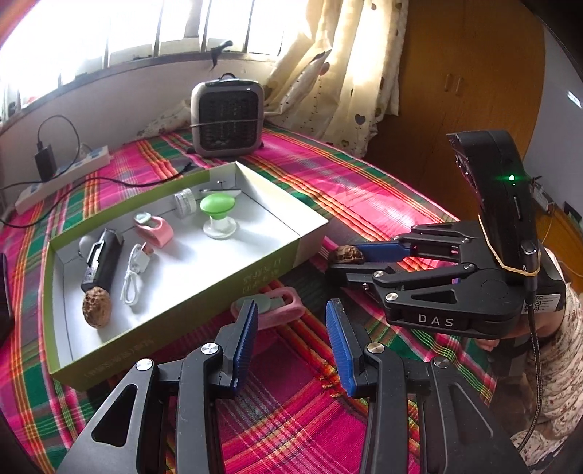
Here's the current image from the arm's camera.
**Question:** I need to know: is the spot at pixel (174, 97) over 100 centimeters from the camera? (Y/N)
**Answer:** N.

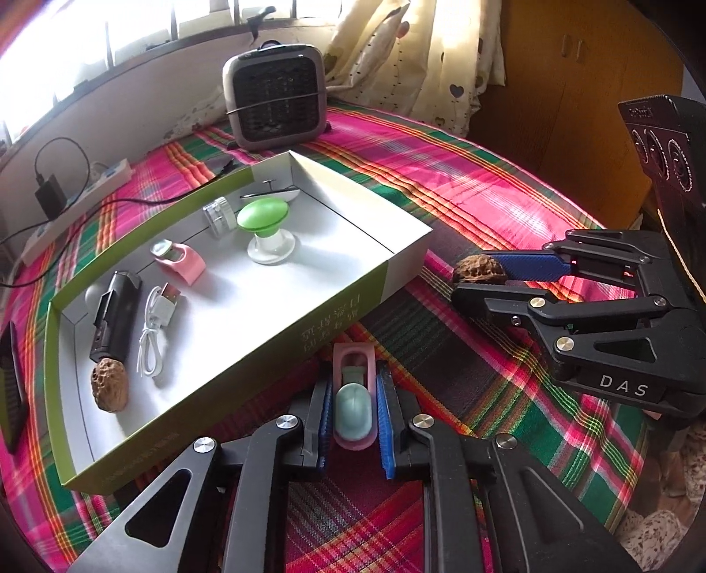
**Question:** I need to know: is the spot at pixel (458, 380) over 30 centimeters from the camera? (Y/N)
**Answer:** N.

